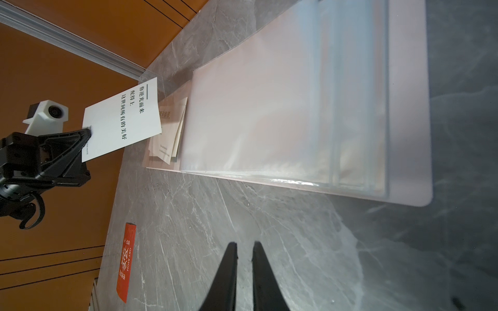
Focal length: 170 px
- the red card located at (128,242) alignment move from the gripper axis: 27.4 centimeters left / 27.4 centimeters down.
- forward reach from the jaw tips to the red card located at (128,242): 21.4 centimeters.
